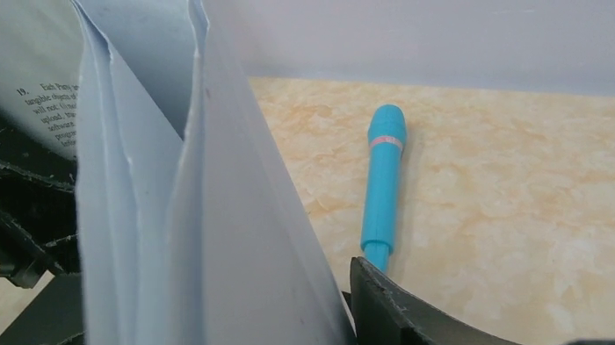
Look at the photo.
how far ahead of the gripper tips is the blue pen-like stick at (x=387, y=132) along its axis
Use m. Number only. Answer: 0.27
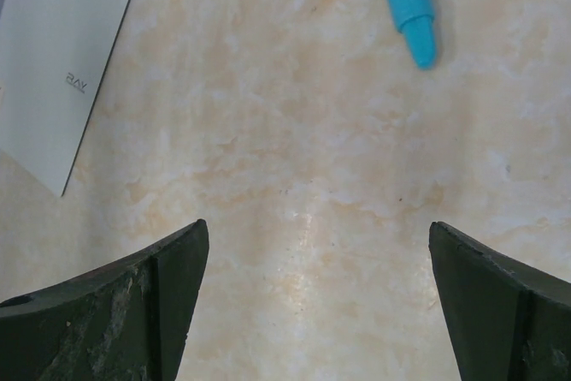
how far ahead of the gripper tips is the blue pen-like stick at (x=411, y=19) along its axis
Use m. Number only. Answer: 0.19
